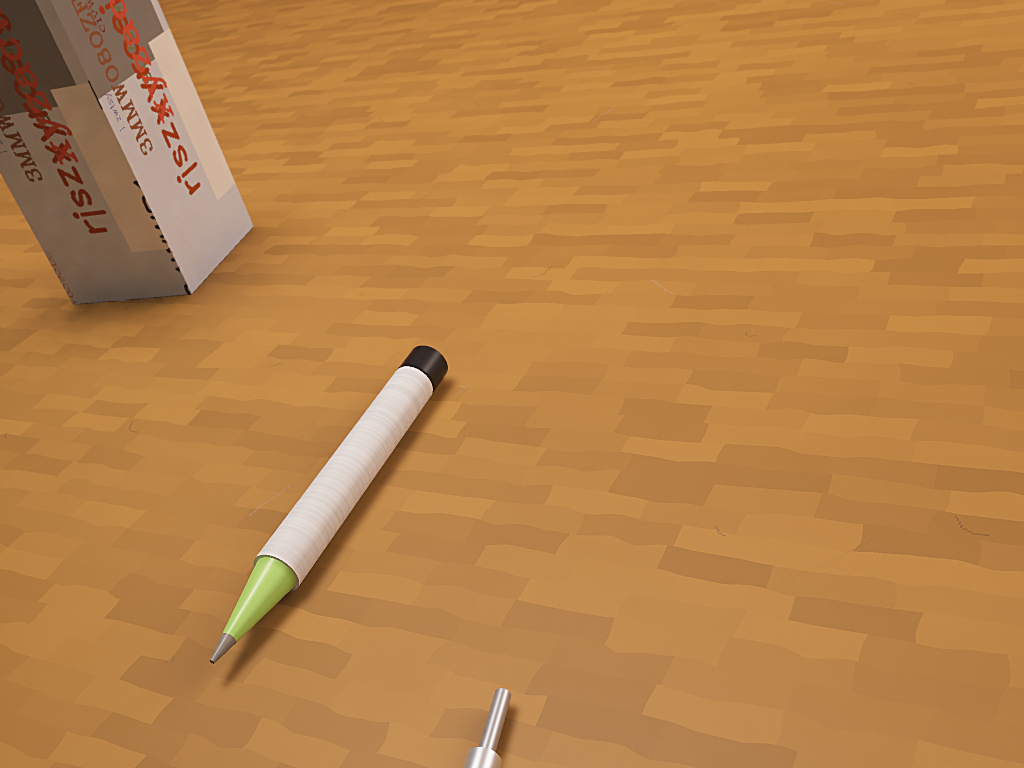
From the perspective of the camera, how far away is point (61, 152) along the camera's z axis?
460 millimetres

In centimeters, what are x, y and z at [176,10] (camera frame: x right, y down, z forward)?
(-32.1, -35.8, 103.6)

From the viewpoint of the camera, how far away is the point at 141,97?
463 mm

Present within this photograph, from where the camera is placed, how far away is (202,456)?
0.377 meters

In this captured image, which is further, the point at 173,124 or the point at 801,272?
the point at 173,124

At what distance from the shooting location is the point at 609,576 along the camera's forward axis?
0.281m

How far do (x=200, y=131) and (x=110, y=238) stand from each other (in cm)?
6.5

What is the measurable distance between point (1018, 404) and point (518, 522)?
0.141 meters

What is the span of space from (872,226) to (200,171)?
297 millimetres

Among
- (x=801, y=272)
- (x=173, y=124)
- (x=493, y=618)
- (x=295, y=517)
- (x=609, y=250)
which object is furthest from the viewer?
(x=173, y=124)

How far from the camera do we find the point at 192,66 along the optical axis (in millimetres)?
839

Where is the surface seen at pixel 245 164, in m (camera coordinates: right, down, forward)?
(-0.152, -0.126, 0.619)

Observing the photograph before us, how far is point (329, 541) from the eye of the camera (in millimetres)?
316

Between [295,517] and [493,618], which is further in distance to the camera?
[295,517]

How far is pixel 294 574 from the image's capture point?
301mm

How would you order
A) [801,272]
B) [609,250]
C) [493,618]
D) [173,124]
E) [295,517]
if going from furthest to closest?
[173,124] → [609,250] → [801,272] → [295,517] → [493,618]

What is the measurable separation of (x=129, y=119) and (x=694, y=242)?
241 millimetres

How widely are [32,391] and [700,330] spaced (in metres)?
0.278

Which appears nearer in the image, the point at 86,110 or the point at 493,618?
the point at 493,618

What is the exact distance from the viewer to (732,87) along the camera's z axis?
0.531 metres

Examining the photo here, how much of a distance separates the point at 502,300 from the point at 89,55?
195mm

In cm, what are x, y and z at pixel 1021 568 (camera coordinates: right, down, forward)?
(11.8, 4.3, 25.0)

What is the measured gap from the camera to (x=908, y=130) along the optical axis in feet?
1.463
